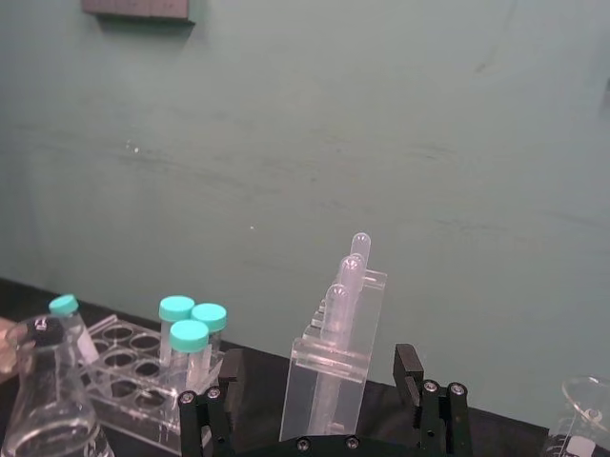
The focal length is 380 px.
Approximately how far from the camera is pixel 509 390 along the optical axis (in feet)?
2.626

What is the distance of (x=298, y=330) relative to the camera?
91.8 centimetres

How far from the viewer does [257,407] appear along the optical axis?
1.384 ft

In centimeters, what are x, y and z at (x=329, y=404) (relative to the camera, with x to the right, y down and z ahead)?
(1.6, 10.5, 22.5)

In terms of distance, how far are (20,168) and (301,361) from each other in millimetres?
1141

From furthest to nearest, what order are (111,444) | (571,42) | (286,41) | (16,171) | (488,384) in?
1. (16,171)
2. (488,384)
3. (286,41)
4. (571,42)
5. (111,444)

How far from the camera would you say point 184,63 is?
82.6cm

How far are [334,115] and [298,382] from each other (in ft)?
2.075

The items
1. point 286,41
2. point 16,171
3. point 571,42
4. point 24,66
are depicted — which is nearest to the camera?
point 571,42

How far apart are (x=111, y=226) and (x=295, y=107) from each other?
0.583m

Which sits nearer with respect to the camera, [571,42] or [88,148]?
[571,42]

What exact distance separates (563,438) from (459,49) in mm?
620

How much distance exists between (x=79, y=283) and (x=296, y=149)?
0.757 m

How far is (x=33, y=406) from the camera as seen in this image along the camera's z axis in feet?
0.833

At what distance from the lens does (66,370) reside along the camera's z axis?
0.858 ft

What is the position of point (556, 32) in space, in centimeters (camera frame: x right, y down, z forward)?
(43.1, -33.6, 63.5)

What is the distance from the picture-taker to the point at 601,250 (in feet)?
2.219

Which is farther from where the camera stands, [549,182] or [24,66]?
[24,66]

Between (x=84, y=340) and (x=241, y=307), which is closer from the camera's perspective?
(x=84, y=340)

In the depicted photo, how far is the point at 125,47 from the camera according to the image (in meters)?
0.857

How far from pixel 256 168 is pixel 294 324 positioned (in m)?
0.383

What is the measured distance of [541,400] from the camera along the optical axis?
0.784 metres

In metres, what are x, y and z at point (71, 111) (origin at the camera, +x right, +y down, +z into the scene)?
(-0.581, -0.296, 0.933)
